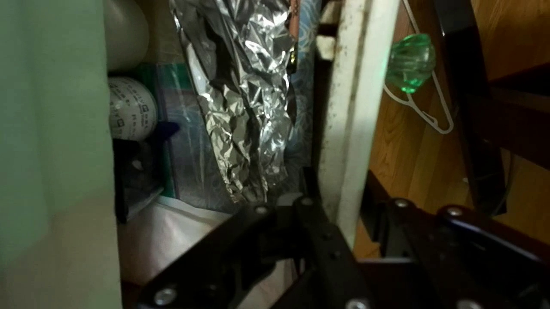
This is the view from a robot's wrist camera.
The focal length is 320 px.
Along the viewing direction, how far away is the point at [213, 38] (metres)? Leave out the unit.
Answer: 0.213
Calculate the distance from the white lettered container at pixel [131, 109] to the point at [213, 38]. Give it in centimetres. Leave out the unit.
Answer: 8.0
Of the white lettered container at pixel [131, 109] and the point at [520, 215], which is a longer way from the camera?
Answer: point at [520, 215]
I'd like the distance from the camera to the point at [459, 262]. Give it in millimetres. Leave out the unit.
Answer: 88
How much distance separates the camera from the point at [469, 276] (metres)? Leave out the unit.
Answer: 0.079
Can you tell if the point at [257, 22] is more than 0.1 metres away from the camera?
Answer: yes
